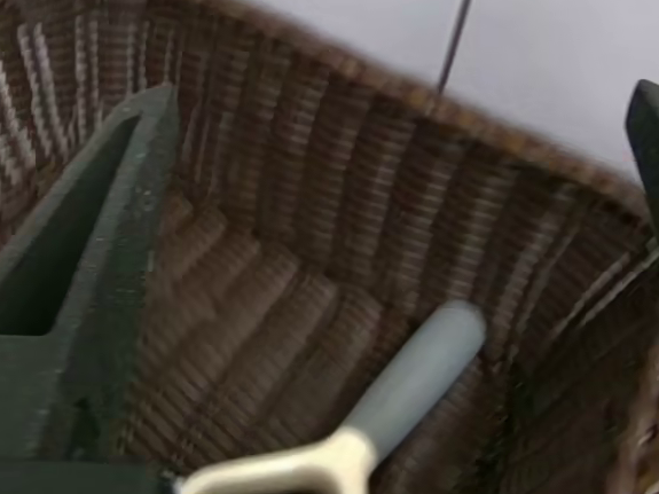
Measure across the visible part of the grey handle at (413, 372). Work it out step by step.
Physical size ~ 2.5 cm
Opposite edges: (395, 357), (442, 396)
Size in the image = sqrt((442 - 395)**2 + (396 - 357)**2) = 61 px
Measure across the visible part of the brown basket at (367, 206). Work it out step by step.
Physical size ~ 19.0 cm
Opposite edges: (128, 446), (262, 11)
Size in the image = sqrt((262 - 128)**2 + (446 - 11)**2) = 455 px
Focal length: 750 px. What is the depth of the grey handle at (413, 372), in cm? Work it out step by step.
Distance from the camera = focal length * physical size / size in the image = 750 * 2.5 / 61 = 30.7 cm
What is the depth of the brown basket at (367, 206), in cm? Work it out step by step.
Distance from the camera = focal length * physical size / size in the image = 750 * 19.0 / 455 = 31.3 cm
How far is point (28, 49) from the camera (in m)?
0.351
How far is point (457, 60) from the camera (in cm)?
30.5
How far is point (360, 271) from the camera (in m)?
0.357
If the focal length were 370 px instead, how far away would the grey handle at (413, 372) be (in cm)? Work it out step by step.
Distance from the camera = focal length * physical size / size in the image = 370 * 2.5 / 61 = 15.2 cm
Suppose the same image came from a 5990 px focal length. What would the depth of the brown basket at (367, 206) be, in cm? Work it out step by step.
Distance from the camera = focal length * physical size / size in the image = 5990 * 19.0 / 455 = 250.1 cm
